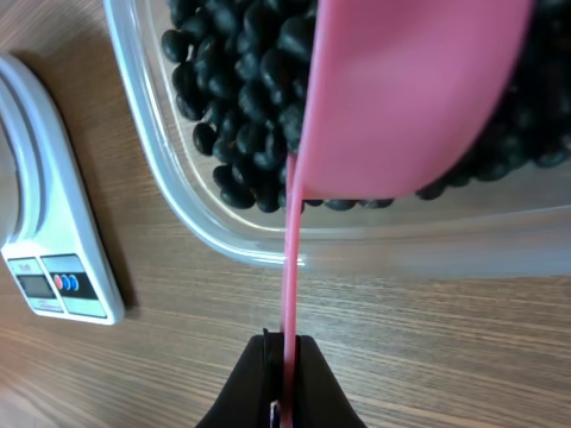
farther from camera (the spot at (403,363) vs the spot at (177,255)): The spot at (177,255).
the spot at (378,304) camera range: 17.5 centimeters.
the spot at (475,270) distance to camera: 14.5 centimeters.
camera-to-spot at (519,180) distance: 13.1 centimeters.
the spot at (80,63) distance from lens: 24.9 centimeters.
